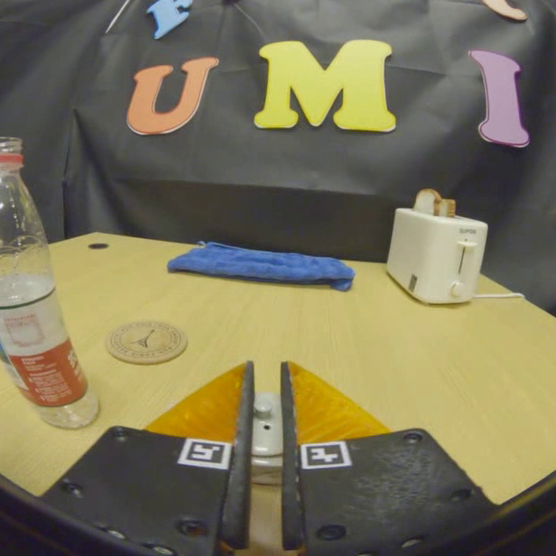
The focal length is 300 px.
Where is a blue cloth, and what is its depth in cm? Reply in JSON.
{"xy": [217, 259], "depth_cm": 58.0}
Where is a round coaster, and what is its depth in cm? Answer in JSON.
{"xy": [145, 342], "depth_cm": 28.7}
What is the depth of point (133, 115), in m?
0.877
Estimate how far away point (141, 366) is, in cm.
24.9
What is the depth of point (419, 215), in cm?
50.1
